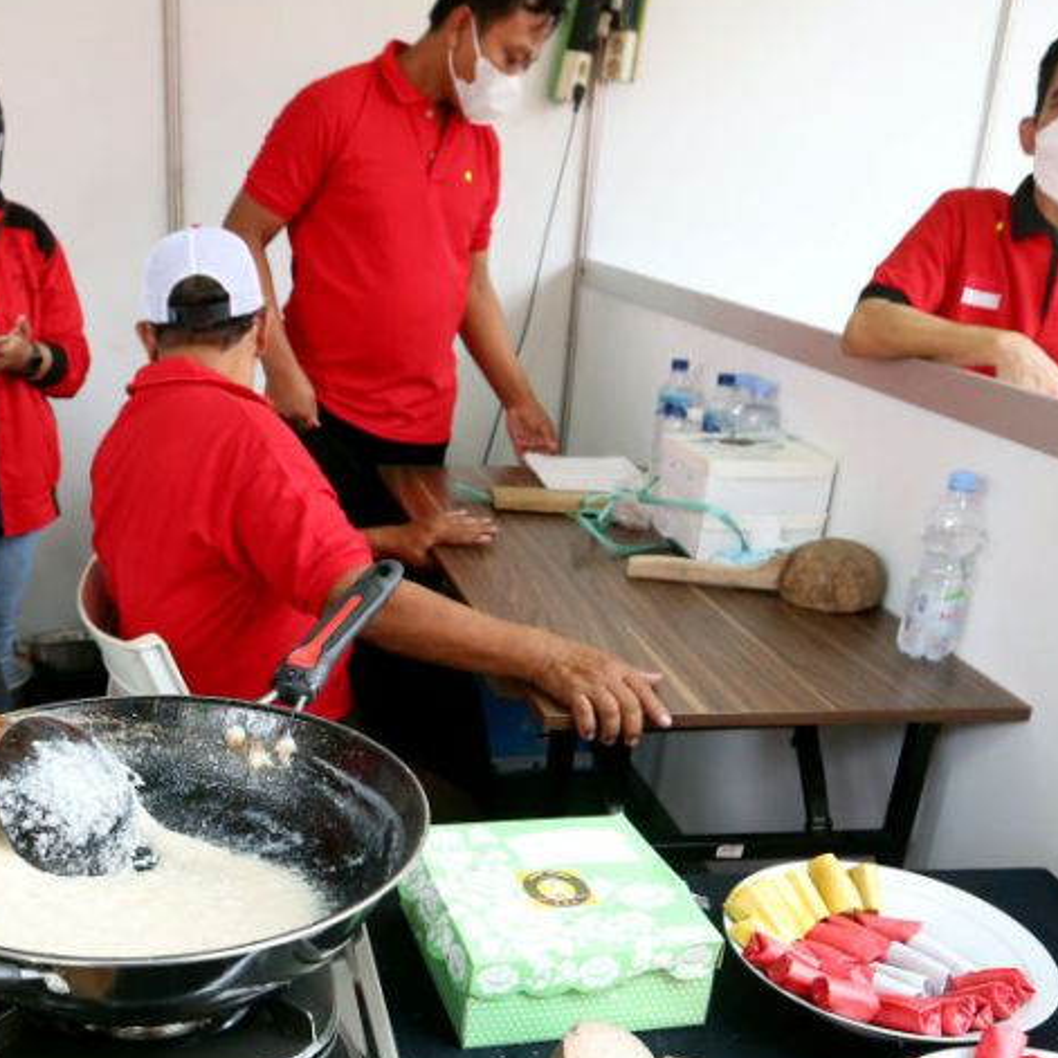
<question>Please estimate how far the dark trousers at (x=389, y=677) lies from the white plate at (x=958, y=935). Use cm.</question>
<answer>95.0 centimetres.</answer>
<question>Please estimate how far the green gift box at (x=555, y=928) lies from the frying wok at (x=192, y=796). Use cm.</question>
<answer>25.9 centimetres.</answer>
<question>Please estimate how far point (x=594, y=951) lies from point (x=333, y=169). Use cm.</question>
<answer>152.3 centimetres.</answer>
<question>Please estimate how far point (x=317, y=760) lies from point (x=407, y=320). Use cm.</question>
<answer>144.9 centimetres.</answer>
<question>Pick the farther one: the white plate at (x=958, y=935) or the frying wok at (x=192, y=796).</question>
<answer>The white plate.</answer>
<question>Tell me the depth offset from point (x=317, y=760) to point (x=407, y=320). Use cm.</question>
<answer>137.4 centimetres.</answer>
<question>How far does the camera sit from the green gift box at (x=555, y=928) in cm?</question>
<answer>90.9 centimetres.</answer>
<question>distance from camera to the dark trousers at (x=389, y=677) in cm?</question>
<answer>186.9 centimetres.</answer>
